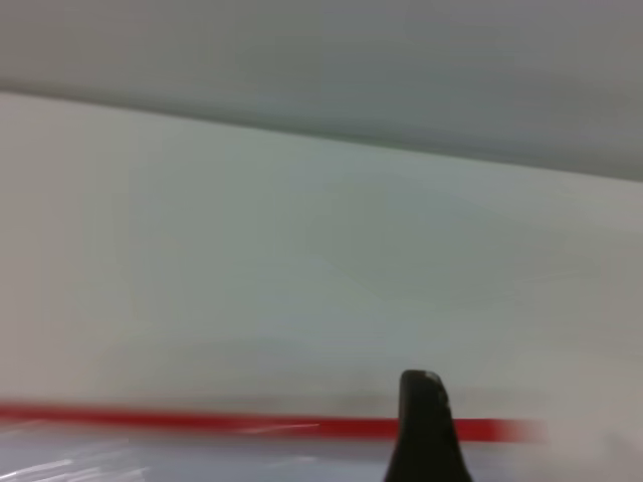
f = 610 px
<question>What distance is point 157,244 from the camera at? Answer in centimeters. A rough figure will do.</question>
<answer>That's 34 cm.</answer>
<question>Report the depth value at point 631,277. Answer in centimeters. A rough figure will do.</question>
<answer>Estimated at 33 cm.</answer>
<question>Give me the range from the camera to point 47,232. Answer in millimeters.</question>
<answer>349 mm.</answer>
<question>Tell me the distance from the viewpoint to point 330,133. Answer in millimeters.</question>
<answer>Roughly 449 mm.</answer>
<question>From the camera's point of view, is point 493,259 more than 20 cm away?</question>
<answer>yes</answer>
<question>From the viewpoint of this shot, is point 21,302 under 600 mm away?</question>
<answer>yes</answer>
